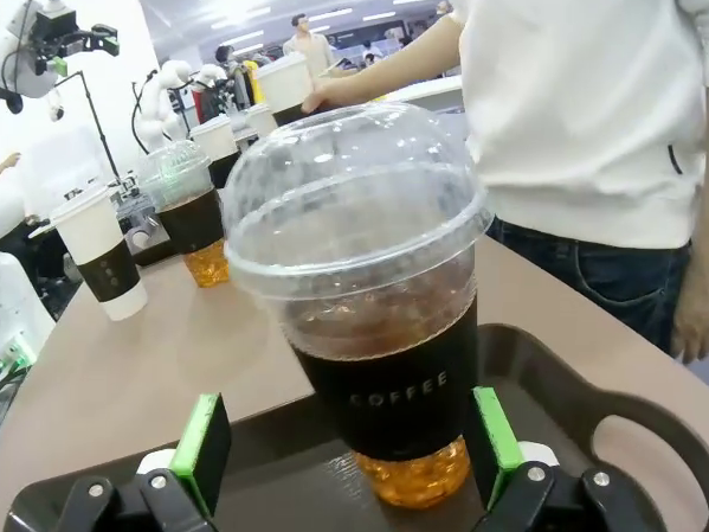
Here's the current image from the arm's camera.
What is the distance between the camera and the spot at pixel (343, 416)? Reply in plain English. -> It's 152 mm away.
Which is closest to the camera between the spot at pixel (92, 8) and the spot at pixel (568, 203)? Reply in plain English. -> That would be the spot at pixel (568, 203).
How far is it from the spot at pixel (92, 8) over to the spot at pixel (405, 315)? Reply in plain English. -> Roughly 4654 mm.
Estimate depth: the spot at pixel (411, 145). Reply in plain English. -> I'd say 123 mm.
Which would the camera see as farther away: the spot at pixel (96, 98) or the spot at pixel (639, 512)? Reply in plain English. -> The spot at pixel (96, 98), I'd say.
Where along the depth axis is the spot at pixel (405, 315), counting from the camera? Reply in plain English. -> Estimated at 123 mm.
